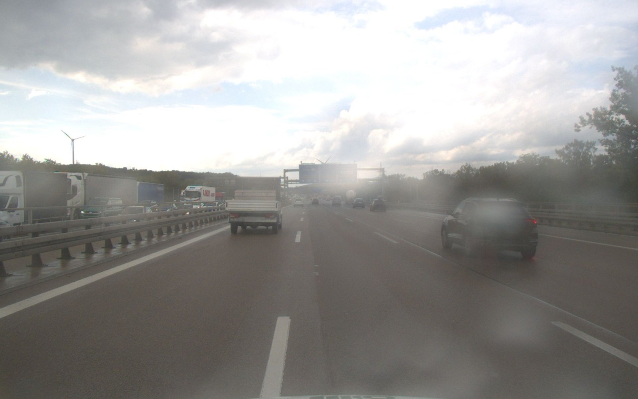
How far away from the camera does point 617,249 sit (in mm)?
16737

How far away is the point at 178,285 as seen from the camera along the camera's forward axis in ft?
30.7

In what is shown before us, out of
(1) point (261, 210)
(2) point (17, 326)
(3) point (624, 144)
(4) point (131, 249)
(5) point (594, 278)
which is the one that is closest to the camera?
(2) point (17, 326)

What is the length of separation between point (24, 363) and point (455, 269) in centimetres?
877

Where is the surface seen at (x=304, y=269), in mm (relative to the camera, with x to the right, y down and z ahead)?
(-304, 1413, 11450)

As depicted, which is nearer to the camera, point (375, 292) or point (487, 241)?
point (375, 292)

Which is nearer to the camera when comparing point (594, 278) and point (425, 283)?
point (425, 283)

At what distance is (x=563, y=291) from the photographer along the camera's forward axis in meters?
8.88

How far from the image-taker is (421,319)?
6.92 metres

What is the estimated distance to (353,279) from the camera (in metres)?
10.1

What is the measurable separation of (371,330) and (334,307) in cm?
136

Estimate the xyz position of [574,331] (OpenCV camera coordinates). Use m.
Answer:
(2.96, 1.46, 6.22)

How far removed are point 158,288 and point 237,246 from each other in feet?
25.8

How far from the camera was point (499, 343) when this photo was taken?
18.7ft

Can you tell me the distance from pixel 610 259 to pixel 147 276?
11393mm

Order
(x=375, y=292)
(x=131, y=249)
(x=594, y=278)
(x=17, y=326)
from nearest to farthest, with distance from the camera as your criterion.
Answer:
(x=17, y=326) → (x=375, y=292) → (x=594, y=278) → (x=131, y=249)

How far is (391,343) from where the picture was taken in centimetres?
566

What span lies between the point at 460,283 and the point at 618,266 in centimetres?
517

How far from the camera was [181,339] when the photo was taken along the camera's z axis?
19.2ft

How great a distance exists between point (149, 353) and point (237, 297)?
9.76ft

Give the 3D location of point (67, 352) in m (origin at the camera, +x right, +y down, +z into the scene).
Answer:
(-2.48, 1.43, 5.34)

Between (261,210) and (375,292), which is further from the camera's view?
(261,210)

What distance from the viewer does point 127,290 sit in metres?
8.72
